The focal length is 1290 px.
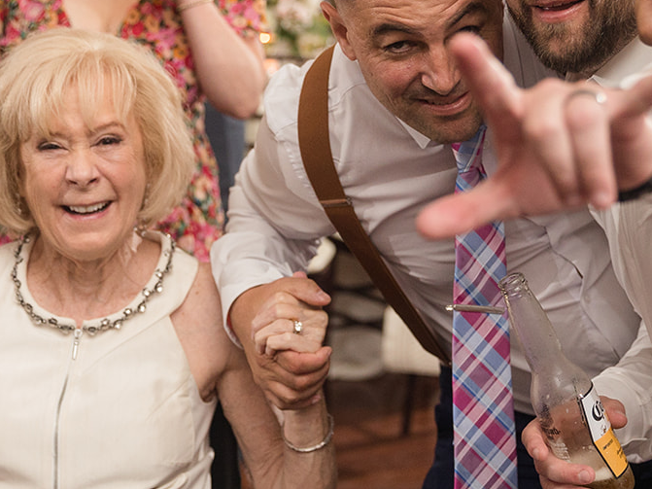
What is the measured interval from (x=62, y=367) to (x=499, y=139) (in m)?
1.17

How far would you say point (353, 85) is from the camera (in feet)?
5.96

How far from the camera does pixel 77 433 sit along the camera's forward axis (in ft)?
6.03

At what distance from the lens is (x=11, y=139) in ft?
6.25

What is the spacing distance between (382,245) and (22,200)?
545 millimetres

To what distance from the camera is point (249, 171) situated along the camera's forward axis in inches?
80.6

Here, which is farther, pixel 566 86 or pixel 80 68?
pixel 80 68

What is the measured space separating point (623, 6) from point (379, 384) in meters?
3.24

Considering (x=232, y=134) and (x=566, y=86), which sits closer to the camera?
(x=566, y=86)

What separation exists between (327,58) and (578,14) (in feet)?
1.62

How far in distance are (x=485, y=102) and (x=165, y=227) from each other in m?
1.70

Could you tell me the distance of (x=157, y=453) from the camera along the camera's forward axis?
1.86 meters

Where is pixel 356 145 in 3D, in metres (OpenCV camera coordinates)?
(0.04, -0.14, 1.82)

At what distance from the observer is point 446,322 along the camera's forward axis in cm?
195

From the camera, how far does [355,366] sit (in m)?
4.73

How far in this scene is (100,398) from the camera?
6.08 ft

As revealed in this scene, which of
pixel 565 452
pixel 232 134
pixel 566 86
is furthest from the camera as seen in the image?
pixel 232 134

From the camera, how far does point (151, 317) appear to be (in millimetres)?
1916

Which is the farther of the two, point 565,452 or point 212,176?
point 212,176

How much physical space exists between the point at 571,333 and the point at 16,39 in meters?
1.26

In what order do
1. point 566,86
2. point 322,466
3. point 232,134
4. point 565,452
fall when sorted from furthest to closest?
point 232,134
point 322,466
point 565,452
point 566,86

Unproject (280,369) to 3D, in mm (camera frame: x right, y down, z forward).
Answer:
(-58, 161, 1657)

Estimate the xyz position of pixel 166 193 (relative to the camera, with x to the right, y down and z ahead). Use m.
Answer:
(-0.24, -0.08, 1.95)
